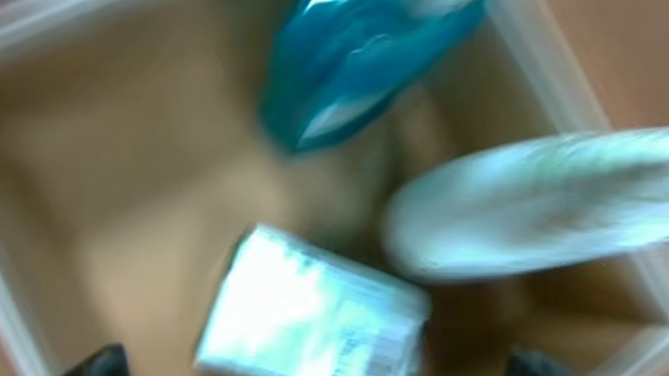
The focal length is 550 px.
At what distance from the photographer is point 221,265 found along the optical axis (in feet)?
0.87

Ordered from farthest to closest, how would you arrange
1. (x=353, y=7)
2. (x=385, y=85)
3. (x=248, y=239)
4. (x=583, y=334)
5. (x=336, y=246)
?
(x=336, y=246)
(x=248, y=239)
(x=583, y=334)
(x=385, y=85)
(x=353, y=7)

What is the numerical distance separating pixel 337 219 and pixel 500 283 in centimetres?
8.9

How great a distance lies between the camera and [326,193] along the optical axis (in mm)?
279

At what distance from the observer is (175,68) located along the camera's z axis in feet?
0.78

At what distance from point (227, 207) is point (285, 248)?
0.04m

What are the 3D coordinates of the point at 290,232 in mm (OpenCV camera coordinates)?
(-22, 22, 273)

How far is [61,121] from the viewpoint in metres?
0.23

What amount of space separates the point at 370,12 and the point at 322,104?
3.4 centimetres

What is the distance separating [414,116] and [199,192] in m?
0.11

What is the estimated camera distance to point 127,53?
8.37 inches

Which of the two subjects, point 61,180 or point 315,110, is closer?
point 315,110

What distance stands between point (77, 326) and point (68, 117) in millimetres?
88

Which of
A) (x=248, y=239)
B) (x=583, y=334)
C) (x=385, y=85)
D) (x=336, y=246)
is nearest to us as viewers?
(x=385, y=85)

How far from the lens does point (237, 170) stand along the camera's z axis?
0.27 metres

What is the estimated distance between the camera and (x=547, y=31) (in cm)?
32.5

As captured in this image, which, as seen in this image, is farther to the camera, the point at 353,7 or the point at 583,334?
the point at 583,334

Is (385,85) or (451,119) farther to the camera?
(451,119)

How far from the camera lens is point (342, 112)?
0.626ft

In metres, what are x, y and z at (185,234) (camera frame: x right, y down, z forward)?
(-0.071, 0.022, 0.262)

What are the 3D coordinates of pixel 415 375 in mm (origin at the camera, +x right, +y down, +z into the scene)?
(40, 91, 270)

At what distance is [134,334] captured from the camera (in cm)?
25.1

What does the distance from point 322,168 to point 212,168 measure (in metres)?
0.06
